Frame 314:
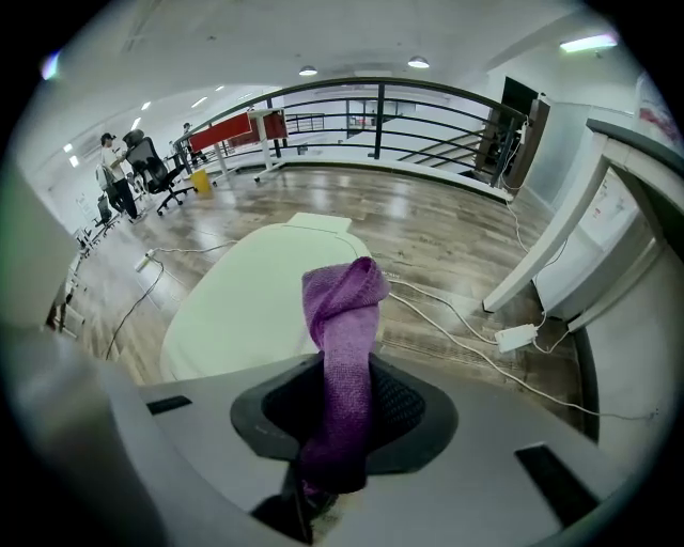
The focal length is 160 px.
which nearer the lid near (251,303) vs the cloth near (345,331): cloth
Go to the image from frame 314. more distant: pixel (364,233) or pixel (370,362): pixel (364,233)
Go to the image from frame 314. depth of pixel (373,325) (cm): 10.2
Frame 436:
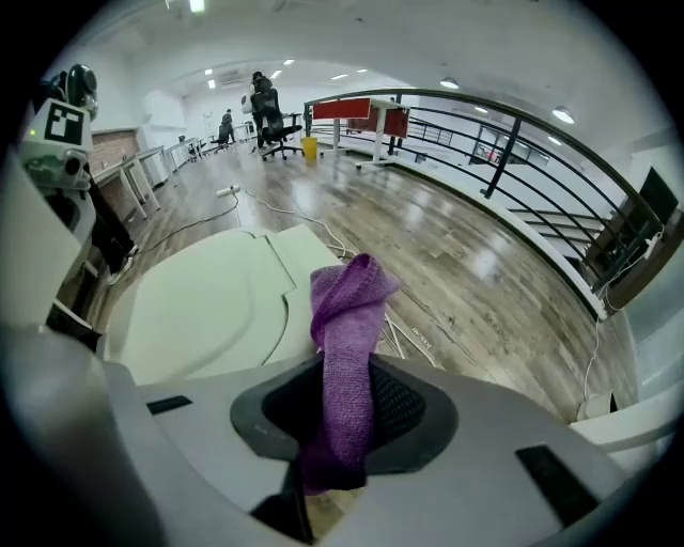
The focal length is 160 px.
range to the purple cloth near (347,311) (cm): 10.4
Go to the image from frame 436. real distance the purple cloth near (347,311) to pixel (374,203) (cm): 112.6
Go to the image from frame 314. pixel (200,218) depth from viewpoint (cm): 112.4
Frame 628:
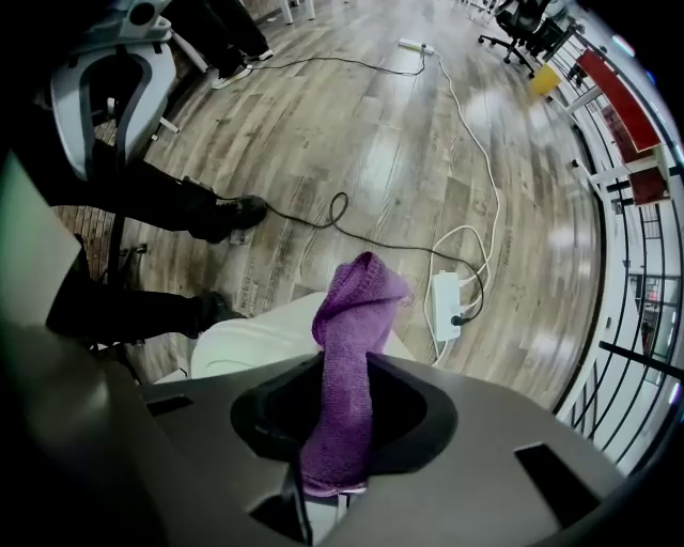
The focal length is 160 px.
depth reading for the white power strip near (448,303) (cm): 45.1
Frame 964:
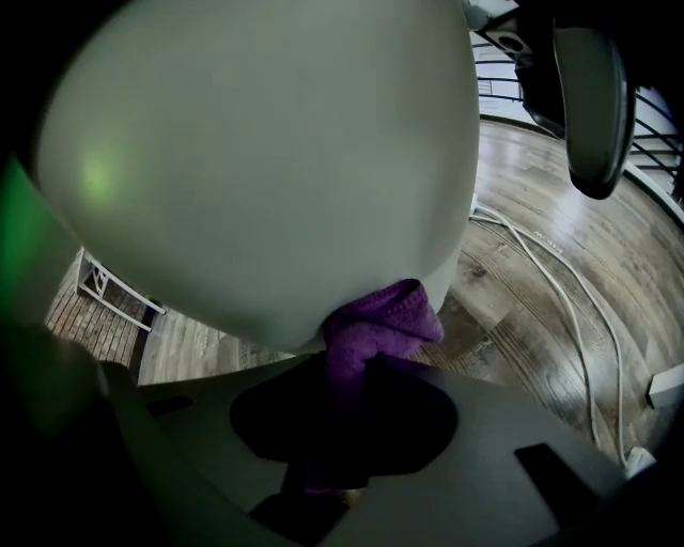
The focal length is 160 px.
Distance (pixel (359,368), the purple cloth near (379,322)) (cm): 3.3
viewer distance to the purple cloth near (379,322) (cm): 10.7
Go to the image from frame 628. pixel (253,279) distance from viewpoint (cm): 51.4
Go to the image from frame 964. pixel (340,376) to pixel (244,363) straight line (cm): 38.6
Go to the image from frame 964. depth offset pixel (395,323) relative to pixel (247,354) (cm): -24.3
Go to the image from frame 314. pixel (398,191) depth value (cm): 123.5
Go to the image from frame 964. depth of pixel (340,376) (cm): 8.5
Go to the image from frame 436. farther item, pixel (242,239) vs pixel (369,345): pixel (242,239)
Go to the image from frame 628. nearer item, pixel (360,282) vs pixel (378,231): pixel (360,282)
